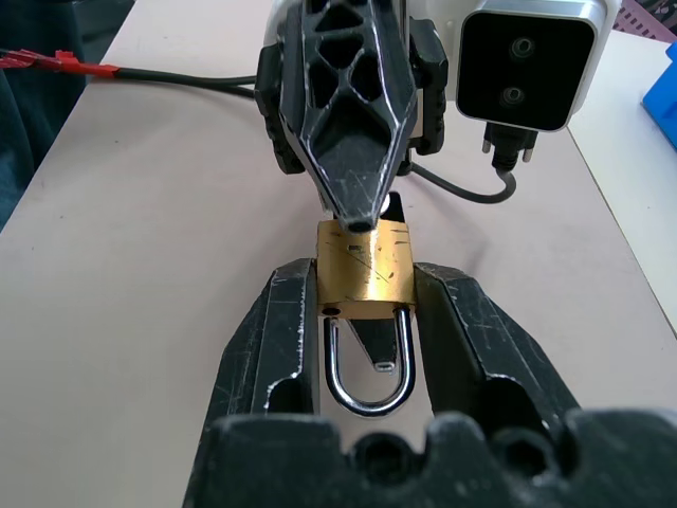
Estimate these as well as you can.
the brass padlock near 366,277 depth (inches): 3.8
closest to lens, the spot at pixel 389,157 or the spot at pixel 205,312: spot at pixel 389,157
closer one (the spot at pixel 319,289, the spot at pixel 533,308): spot at pixel 319,289
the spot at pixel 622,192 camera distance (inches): 13.9
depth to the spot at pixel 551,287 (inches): 10.6
